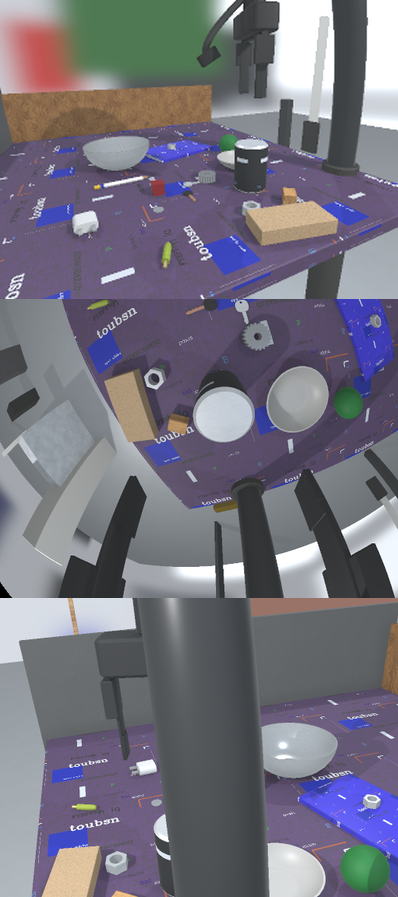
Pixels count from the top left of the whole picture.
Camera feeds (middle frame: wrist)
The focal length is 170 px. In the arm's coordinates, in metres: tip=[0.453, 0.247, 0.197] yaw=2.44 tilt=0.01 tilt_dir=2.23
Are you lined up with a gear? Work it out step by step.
Gear: at (261, 336)
Where the gripper would land: (216, 413)
Offset right in the image ≈ 0.074 m
Offset up in the image ≈ 0.086 m
Image right, in the arm's axes = (cos(yaw), sin(yaw)) = (cos(2.44), sin(2.44)) = (-0.764, 0.645)
Image up, in the arm's axes = (-sin(yaw), cos(yaw)) = (-0.645, -0.764)
Move = offset right * image right + offset up * image up = 0.074 * (-0.764, 0.645) + 0.086 * (-0.645, -0.764) = (-0.112, -0.018) m
New position = tip + move = (0.453, 0.247) + (-0.112, -0.018) = (0.341, 0.229) m
Length of the move = sqrt((-0.112)^2 + (-0.018)^2) = 0.113 m
Lined up (within 0.02 m)? 0.113 >= 0.02, so no
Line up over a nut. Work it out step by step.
Nut: at (151, 382)
Where the gripper would land: (216, 413)
Offset right in the image ≈ -0.111 m
Offset up in the image ≈ 0.019 m
Image right, in the arm's axes = (cos(yaw), sin(yaw)) = (cos(2.44), sin(2.44)) = (-0.764, 0.645)
Image up, in the arm's axes = (-sin(yaw), cos(yaw)) = (-0.645, -0.764)
Move = offset right * image right + offset up * image up = -0.111 * (-0.764, 0.645) + 0.019 * (-0.645, -0.764) = (0.073, -0.086) m
New position = tip + move = (0.453, 0.247) + (0.073, -0.086) = (0.526, 0.161) m
Length of the move = sqrt(0.073^2 + (-0.086)^2) = 0.113 m
Lined up before the move (within 0.02 m)? 0.113 >= 0.02, so no
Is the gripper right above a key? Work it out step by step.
Key: at (205, 306)
Where the gripper would land: (216, 413)
Offset right in the image ≈ -0.010 m
Offset up in the image ≈ 0.138 m
Image right, in the arm's axes = (cos(yaw), sin(yaw)) = (cos(2.44), sin(2.44)) = (-0.764, 0.645)
Image up, in the arm's axes = (-sin(yaw), cos(yaw)) = (-0.645, -0.764)
Move = offset right * image right + offset up * image up = -0.010 * (-0.764, 0.645) + 0.138 * (-0.645, -0.764) = (-0.081, -0.112) m
New position = tip + move = (0.453, 0.247) + (-0.081, -0.112) = (0.372, 0.135) m
Length of the move = sqrt((-0.081)^2 + (-0.112)^2) = 0.138 m
Lined up (within 0.02 m)? 0.138 >= 0.02, so no
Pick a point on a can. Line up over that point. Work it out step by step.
Can: at (223, 407)
Where the gripper would land: (216, 413)
Offset right in the image ≈ 0.007 m
Offset up in the image ≈ 0.006 m
Image right, in the arm's axes = (cos(yaw), sin(yaw)) = (cos(2.44), sin(2.44)) = (-0.764, 0.645)
Image up, in the arm's axes = (-sin(yaw), cos(yaw)) = (-0.645, -0.764)
Move = offset right * image right + offset up * image up = 0.007 * (-0.764, 0.645) + 0.006 * (-0.645, -0.764) = (-0.009, 0.000) m
New position = tip + move = (0.453, 0.247) + (-0.009, 0.000) = (0.444, 0.247) m
Length of the move = sqrt((-0.009)^2 + 0.000^2) = 0.009 m
Lined up before the move (within 0.02 m)? 0.009 < 0.02, so yes
